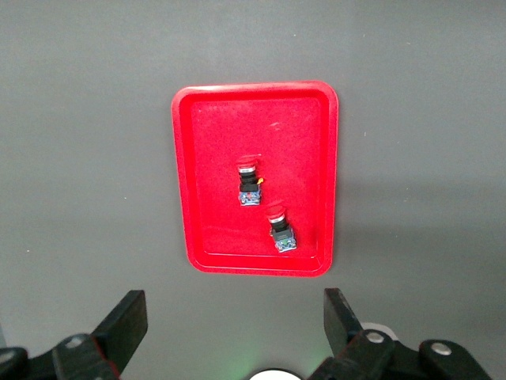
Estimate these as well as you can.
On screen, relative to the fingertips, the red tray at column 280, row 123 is higher.
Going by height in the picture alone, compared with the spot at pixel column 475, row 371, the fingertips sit higher.
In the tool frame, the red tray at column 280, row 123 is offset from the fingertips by 5.1cm right, 14.8cm up and 35.8cm forward.
